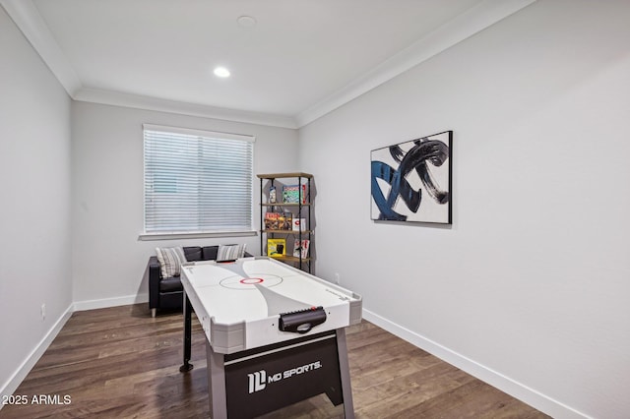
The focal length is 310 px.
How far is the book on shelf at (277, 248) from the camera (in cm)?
453.5
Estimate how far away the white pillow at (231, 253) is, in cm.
419.9
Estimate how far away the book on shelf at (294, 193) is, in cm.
455.9
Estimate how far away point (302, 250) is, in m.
4.465
